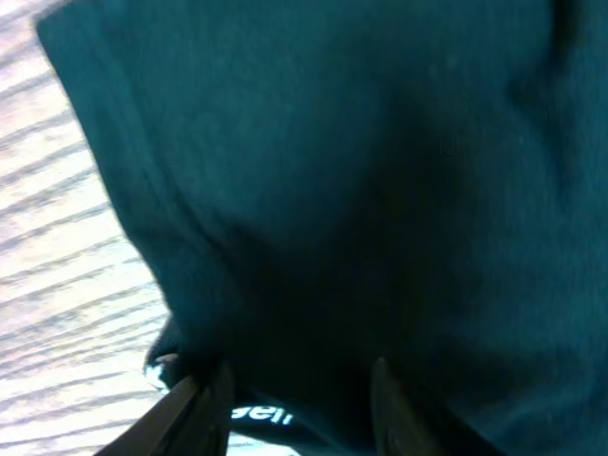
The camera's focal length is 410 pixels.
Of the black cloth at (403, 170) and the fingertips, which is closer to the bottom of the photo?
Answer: The fingertips
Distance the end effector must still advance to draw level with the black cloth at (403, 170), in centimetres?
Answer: Approx. 3.7 centimetres
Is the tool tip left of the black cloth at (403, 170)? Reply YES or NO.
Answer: YES
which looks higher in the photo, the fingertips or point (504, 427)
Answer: The fingertips
